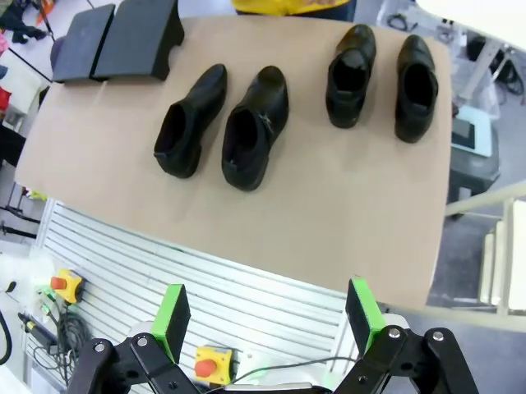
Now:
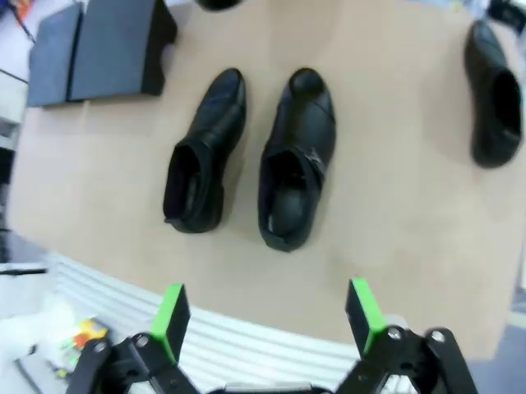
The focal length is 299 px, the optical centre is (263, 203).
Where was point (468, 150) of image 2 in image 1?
[393, 131]
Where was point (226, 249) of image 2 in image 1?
[196, 193]
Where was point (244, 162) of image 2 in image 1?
[219, 130]
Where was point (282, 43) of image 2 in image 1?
[259, 51]
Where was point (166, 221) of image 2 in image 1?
[154, 154]
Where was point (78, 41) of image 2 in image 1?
[106, 33]
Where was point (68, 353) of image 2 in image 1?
[42, 299]
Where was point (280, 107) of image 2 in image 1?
[249, 88]
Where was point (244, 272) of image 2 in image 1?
[207, 210]
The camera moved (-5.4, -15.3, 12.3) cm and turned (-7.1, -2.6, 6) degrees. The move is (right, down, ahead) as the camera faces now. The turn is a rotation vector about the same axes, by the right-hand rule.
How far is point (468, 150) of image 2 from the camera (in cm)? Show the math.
Match in image 1: (393, 131)
Lens distortion: too large to triangulate
Depth ≈ 37.0 cm
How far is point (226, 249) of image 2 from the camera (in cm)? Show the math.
Match in image 1: (196, 193)
Lens distortion: small
Corrected for the turn = (196, 193) rotated by (7.1, 2.6, -6) degrees = (207, 162)
Shift in y = 162 − 249 = -87 px
Pixels from centre = 162 − 203 = -41 px
Depth = (focal length × move down − pixels from centre × move ahead) ÷ shift = (299 × (-15.3) − (-41) × 12.3) ÷ (-87) = (-4574.7 − (-504.3)) ÷ (-87) = -4070.4 ÷ (-87) = 46.8 cm
